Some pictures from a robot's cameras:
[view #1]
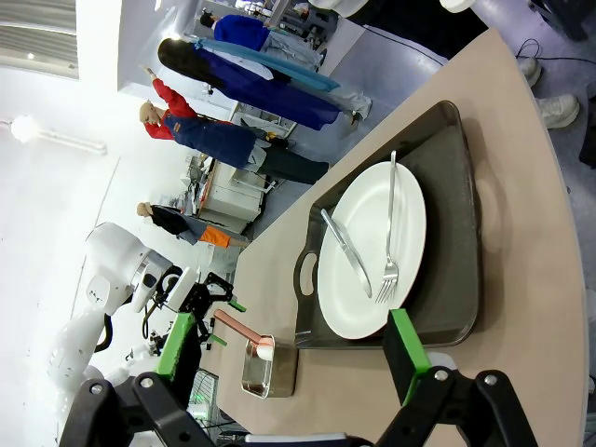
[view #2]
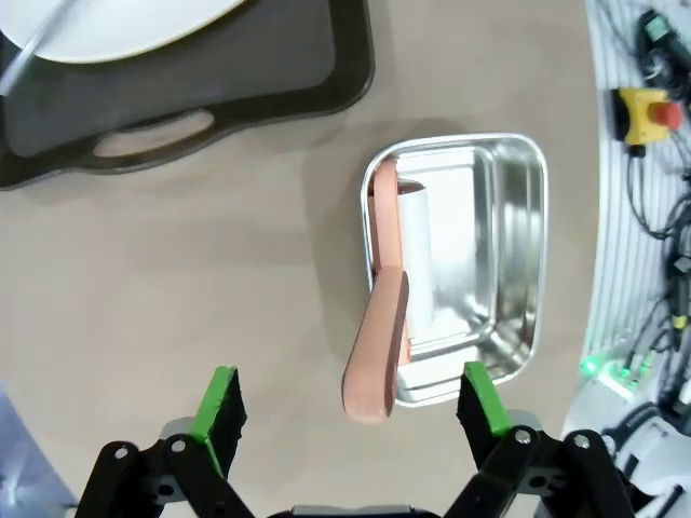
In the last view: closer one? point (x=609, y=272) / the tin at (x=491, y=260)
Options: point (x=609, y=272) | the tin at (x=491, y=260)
the tin at (x=491, y=260)
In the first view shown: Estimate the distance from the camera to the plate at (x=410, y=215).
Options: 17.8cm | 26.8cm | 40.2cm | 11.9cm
40.2cm
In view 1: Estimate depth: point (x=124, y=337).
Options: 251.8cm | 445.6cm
445.6cm
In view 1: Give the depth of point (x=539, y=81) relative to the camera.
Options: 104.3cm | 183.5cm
104.3cm
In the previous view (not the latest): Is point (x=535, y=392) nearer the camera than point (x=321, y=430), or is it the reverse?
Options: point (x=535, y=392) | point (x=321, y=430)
point (x=535, y=392)
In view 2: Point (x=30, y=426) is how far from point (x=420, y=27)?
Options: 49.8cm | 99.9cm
49.8cm
